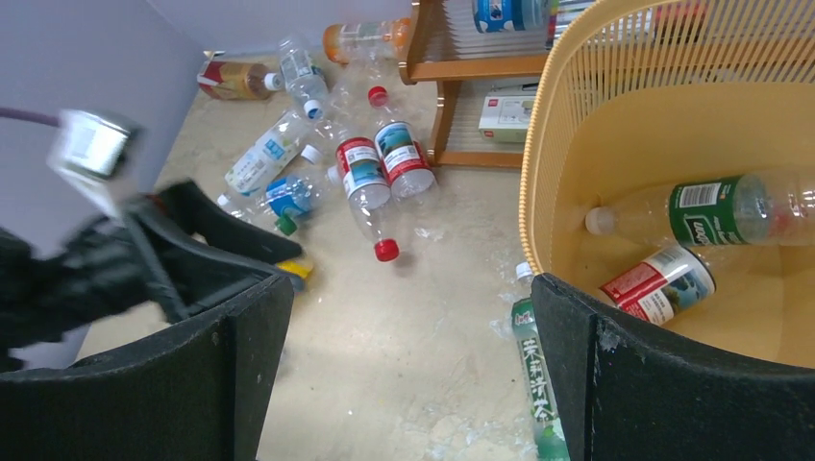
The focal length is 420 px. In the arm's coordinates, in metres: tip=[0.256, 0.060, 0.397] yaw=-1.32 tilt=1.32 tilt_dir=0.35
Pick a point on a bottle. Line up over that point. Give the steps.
Bottle: pixel (751, 208)
Going straight down, the gripper lands at: (530, 368)
Gap right in the image ≈ 0.203 m
Gap up in the image ≈ 0.110 m
Image right, in the arm's axes = (cos(yaw), sin(yaw)) = (cos(-1.32), sin(-1.32)) = (0.248, -0.969)
Image up, in the arm's axes = (-sin(yaw), cos(yaw)) = (0.969, 0.248)
Move = gap right × image right + gap up × image up = 0.203 × (0.248, -0.969) + 0.110 × (0.969, 0.248) = (0.157, -0.169) m
Goal = tip + move = (0.256, 0.060) + (0.157, -0.169) = (0.413, -0.109) m
Distance to move = √(0.157² + (-0.169)²) = 0.231 m
Lined up already (within 0.02 m)? 0.231 ≥ 0.02, so no
